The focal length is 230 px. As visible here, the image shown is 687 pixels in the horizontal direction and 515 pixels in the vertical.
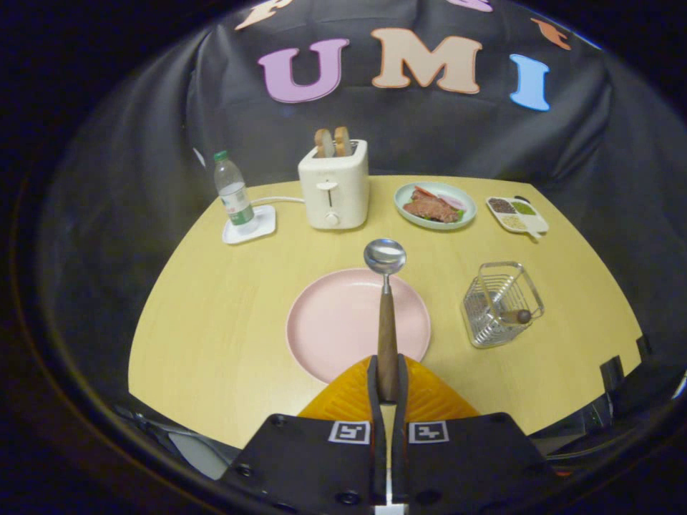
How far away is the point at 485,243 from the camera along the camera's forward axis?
1.407 feet

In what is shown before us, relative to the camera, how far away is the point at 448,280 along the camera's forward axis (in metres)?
0.367

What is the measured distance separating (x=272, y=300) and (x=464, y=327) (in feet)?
1.011

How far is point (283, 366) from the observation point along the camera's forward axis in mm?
286

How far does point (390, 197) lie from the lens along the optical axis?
1.906 ft

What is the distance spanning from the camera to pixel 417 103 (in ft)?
1.772

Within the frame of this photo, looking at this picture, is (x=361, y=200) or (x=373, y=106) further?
(x=373, y=106)

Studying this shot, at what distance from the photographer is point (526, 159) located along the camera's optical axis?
1.924 ft

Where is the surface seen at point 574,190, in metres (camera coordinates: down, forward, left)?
(-0.369, 0.604, -0.974)

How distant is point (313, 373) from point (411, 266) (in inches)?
10.26

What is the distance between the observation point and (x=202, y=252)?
0.484 meters

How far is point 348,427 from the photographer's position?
6.2cm

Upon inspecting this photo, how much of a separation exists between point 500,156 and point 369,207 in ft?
1.792

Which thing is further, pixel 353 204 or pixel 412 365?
pixel 353 204

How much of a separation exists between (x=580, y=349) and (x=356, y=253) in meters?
0.464

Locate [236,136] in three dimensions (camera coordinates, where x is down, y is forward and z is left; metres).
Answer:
(-0.475, 0.648, 0.399)

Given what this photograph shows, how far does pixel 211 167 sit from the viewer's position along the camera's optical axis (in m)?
0.715

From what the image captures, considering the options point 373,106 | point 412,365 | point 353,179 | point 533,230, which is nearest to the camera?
point 412,365

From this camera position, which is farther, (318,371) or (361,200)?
(361,200)

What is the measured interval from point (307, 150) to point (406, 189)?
38.0 centimetres

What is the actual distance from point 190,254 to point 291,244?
276 millimetres

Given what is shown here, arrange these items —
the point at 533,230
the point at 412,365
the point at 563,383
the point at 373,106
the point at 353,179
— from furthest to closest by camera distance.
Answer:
the point at 373,106, the point at 533,230, the point at 353,179, the point at 563,383, the point at 412,365

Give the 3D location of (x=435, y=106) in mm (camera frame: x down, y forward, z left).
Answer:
(-542, 538, -246)
